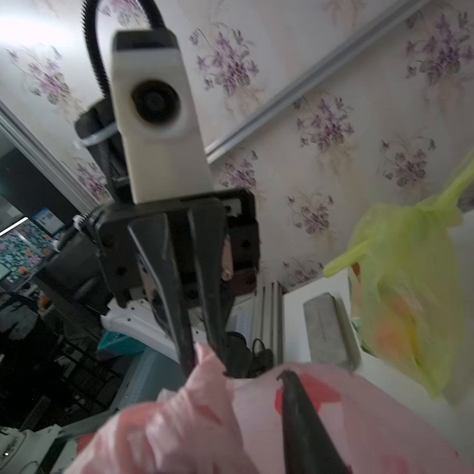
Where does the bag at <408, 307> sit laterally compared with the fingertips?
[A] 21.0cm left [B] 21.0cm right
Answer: B
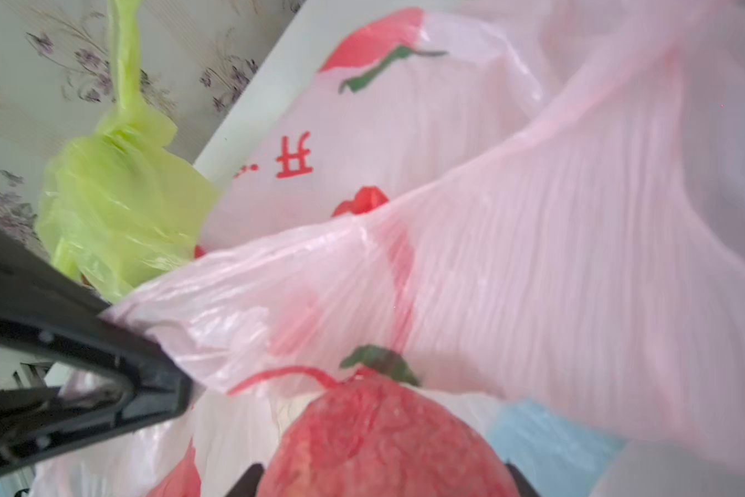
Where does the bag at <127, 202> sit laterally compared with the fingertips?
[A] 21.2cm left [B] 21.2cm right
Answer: A
